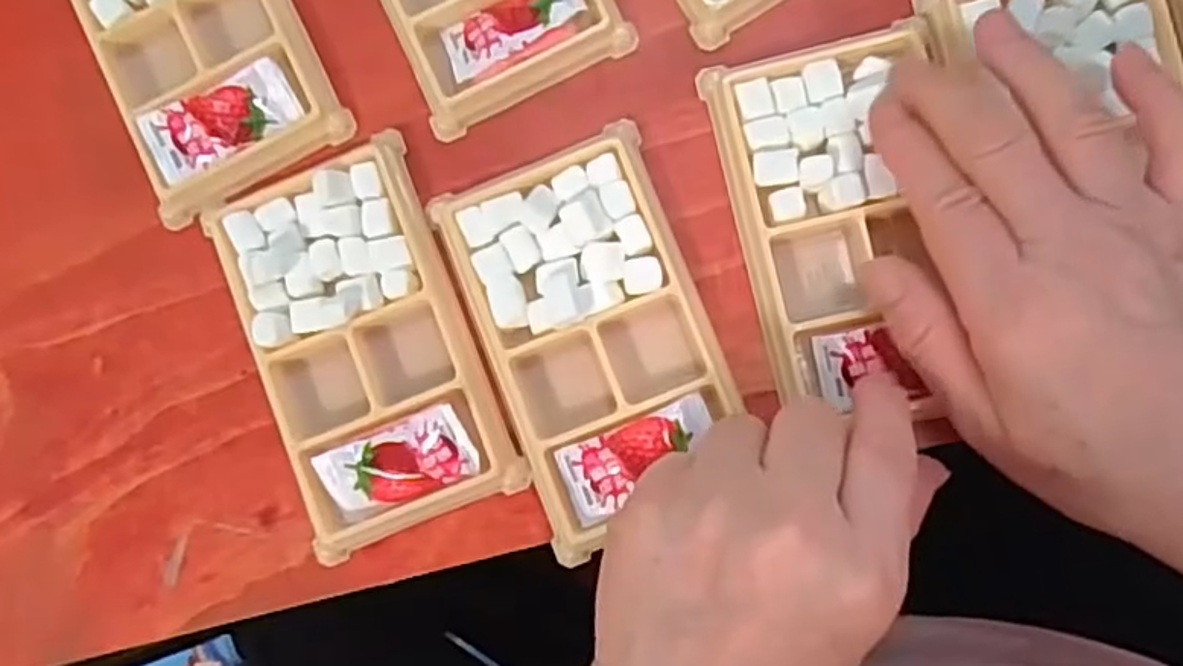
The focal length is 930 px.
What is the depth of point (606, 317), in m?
0.315
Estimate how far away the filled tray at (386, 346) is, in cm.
33.2
